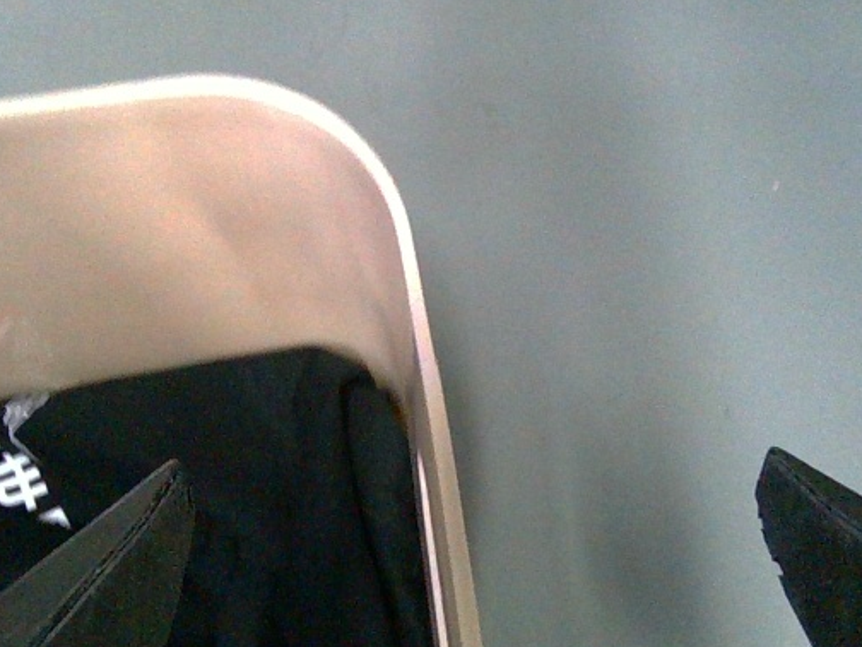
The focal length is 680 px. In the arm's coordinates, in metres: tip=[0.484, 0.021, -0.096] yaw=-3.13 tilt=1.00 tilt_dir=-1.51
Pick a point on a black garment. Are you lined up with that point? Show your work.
Black garment: pixel (296, 563)
Where the gripper would land if lowered straight down: (455, 608)
Error right in the picture ≈ -0.061 m
Error up in the picture ≈ 0.010 m
Picture right, in the arm's axes = (cos(yaw), sin(yaw)) = (cos(-3.13), sin(-3.13)) = (-1.000, -0.012)
Picture up, in the arm's axes = (-sin(yaw), cos(yaw)) = (0.012, -1.000)
Move = error right × picture right + error up × picture up = -0.061 × (-1.000, -0.012) + 0.010 × (0.012, -1.000) = (0.061, -0.009) m
Goal = tip + move = (0.484, 0.021) + (0.061, -0.009) = (0.545, 0.012) m
Distance to move = √(0.061² + (-0.009)²) = 0.062 m
Lined up (within 0.02 m)? 0.062 ≥ 0.02, so no
